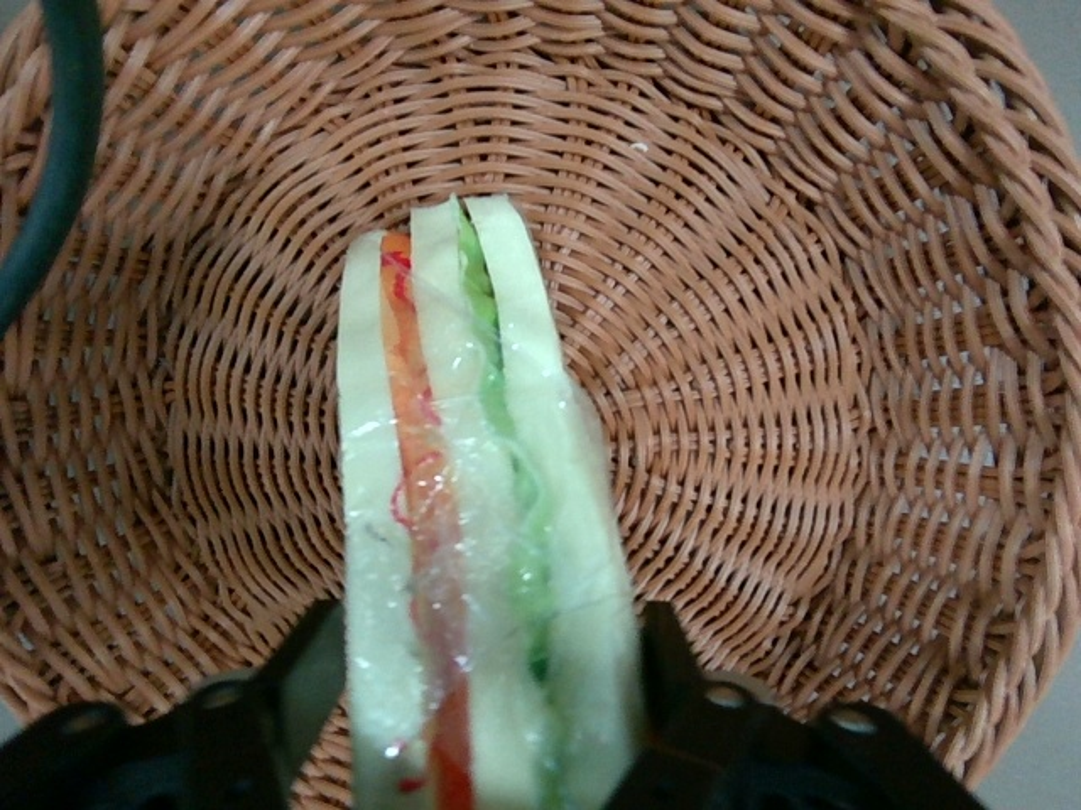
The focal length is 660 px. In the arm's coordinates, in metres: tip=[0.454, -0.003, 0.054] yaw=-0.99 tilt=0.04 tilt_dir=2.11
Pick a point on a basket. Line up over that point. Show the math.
Basket: at (801, 206)
Spot straight below the gripper: (496, 623)
Gap right in the image ≈ 0.084 m
Gap up in the image ≈ 0.105 m
Image right, in the arm's axes = (cos(yaw), sin(yaw)) = (cos(-0.99), sin(-0.99)) = (0.549, -0.836)
Image up, in the arm's axes = (-sin(yaw), cos(yaw)) = (0.836, 0.549)
Move = gap right × image right + gap up × image up = 0.084 × (0.549, -0.836) + 0.105 × (0.836, 0.549) = (0.134, -0.013) m
Goal = tip + move = (0.454, -0.003) + (0.134, -0.013) = (0.588, -0.016) m
Length of the move = √(0.134² + (-0.013)²) = 0.135 m
Lined up to begin with (within 0.02 m)? 0.135 ≥ 0.02, so no
